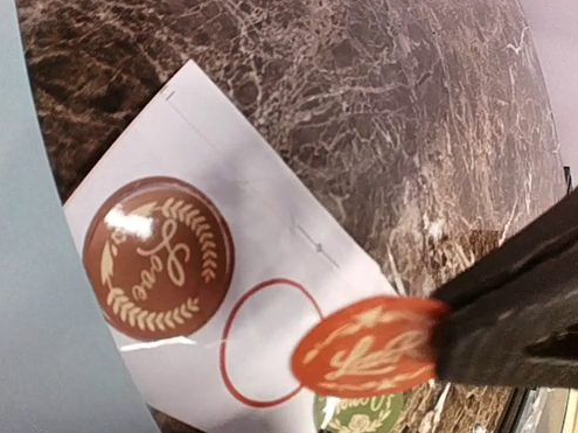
The distance from the camera to the green sticker @ <359, 412> is 107 millimetres.
The distance separating the round red sticker @ <369, 346> and the white sticker sheet @ <218, 188> is roughly 48 millimetres.
The distance separating the brown sticker @ <157, 258> and the green sticker @ <359, 412> is roughly 75 millimetres.
